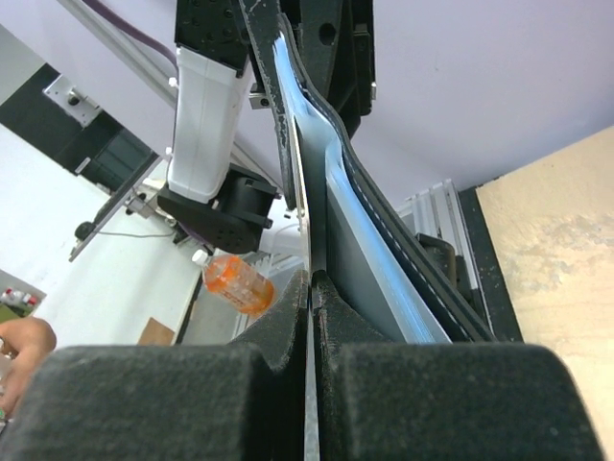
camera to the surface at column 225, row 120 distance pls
34.9 cm.

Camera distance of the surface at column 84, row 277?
252.9 cm.

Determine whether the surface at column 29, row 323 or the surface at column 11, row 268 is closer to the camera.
The surface at column 29, row 323.

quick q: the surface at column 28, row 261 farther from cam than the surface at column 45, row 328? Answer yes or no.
Yes.

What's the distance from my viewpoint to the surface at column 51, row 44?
81.2 cm.

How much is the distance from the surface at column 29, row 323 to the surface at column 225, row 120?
93.9 cm.

